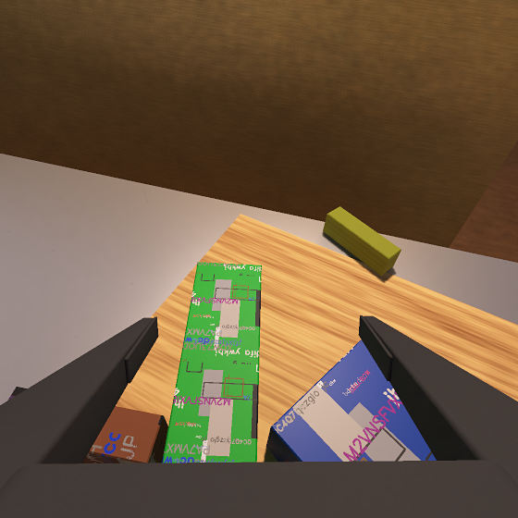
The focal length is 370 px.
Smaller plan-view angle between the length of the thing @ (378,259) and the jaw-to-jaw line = 50°
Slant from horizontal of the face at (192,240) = 0°
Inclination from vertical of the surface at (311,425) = 90°
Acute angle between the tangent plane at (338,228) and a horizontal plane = 89°
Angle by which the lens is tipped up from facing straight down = 41°
